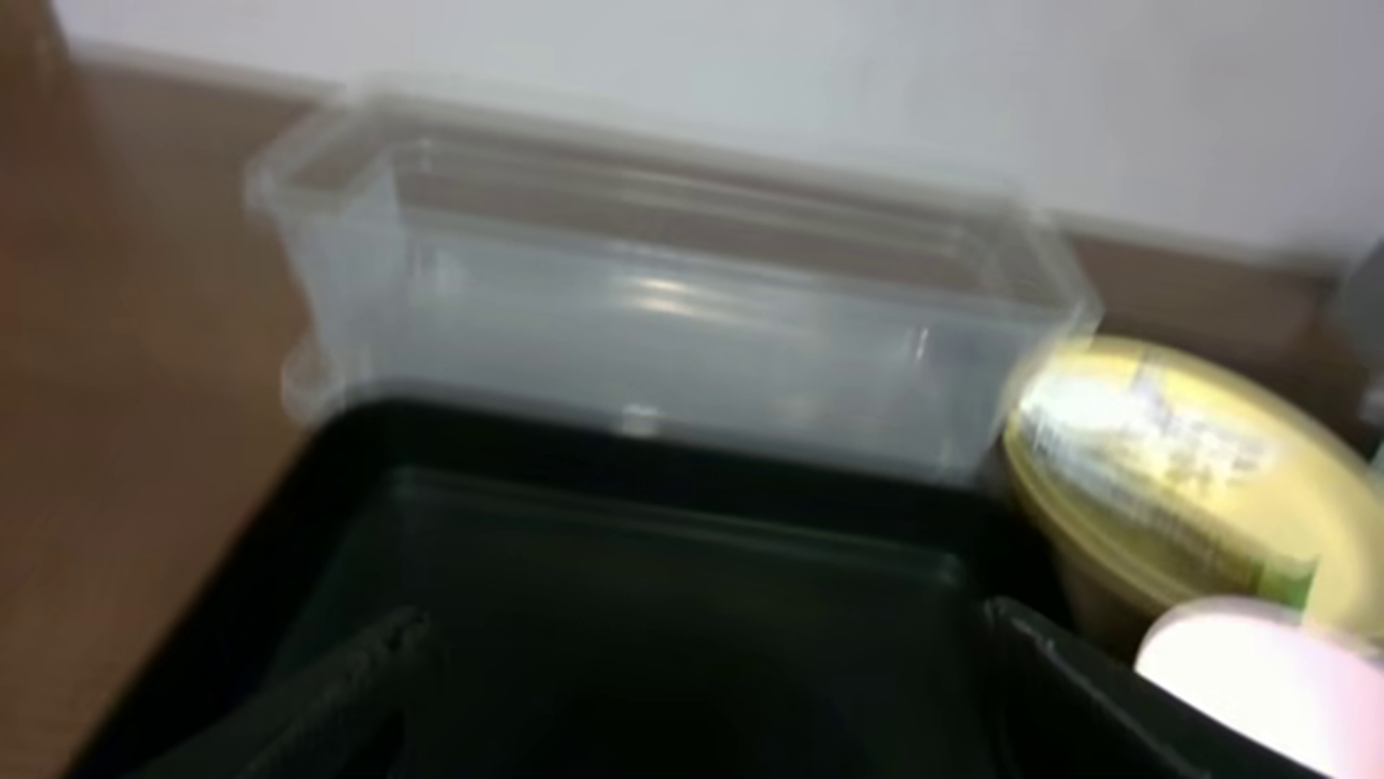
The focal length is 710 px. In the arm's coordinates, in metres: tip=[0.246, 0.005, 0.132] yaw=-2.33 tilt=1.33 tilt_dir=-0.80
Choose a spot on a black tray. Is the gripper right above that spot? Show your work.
Black tray: at (708, 613)
Spot straight below the gripper: below the picture
Gap right in the picture ≈ 0.029 m
Gap up in the picture ≈ 0.092 m
Picture right, in the arm's axes = (cos(yaw), sin(yaw)) = (cos(-2.33), sin(-2.33)) = (-0.688, -0.725)
Picture up, in the arm's axes = (-sin(yaw), cos(yaw)) = (0.725, -0.688)
Move = gap right × picture right + gap up × picture up = 0.029 × (-0.688, -0.725) + 0.092 × (0.725, -0.688) = (0.047, -0.084) m
Target = tip + move = (0.246, 0.005) + (0.047, -0.084) = (0.293, -0.079) m
Distance to move = √(0.047² + (-0.084)²) = 0.096 m
Lined up (within 0.02 m)? 0.096 ≥ 0.02, so no
